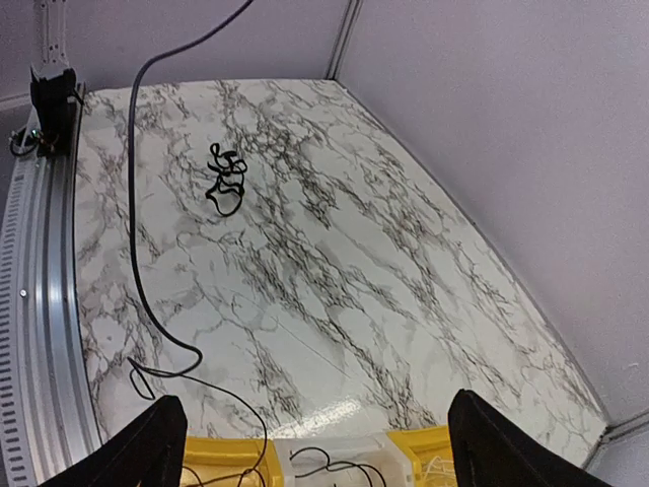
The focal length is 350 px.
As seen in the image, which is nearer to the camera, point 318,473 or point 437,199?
point 318,473

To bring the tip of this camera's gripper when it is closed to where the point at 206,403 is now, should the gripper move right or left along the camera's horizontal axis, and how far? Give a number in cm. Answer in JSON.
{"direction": "left", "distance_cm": 11.9}

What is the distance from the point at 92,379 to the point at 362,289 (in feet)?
1.22

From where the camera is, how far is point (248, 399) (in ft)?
1.16

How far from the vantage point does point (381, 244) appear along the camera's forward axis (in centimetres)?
56.6

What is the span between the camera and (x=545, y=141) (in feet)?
1.71

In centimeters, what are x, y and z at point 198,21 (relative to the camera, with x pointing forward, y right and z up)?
(73.0, -29.8, 55.2)

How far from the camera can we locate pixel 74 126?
1.876ft

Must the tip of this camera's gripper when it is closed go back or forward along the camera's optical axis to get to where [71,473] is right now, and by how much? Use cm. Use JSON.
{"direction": "back", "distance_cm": 4.4}

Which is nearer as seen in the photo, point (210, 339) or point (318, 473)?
point (318, 473)

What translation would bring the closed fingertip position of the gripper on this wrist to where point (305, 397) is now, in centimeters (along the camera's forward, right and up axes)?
(27.7, -1.3, -12.6)

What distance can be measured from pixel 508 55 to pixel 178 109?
68.9 cm

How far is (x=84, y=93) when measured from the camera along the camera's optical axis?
2.232 ft

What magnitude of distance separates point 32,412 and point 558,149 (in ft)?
2.79

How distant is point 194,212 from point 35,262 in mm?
253

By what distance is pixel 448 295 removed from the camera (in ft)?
1.73

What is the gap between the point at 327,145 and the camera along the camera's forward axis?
0.72m

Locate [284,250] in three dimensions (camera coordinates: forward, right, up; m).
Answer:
(0.506, -0.046, -0.014)

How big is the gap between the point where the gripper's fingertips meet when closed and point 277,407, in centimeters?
29.6

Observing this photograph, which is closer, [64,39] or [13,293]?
[13,293]

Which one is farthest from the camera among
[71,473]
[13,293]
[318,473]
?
[13,293]

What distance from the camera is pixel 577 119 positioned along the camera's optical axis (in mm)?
456

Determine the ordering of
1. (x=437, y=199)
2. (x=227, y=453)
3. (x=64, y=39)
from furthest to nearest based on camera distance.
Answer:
(x=437, y=199)
(x=64, y=39)
(x=227, y=453)

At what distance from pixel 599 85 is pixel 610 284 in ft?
1.10

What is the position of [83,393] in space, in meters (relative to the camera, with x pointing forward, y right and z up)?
(0.299, -0.255, -0.167)

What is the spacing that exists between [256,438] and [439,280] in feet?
1.25

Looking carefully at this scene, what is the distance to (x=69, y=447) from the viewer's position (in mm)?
256
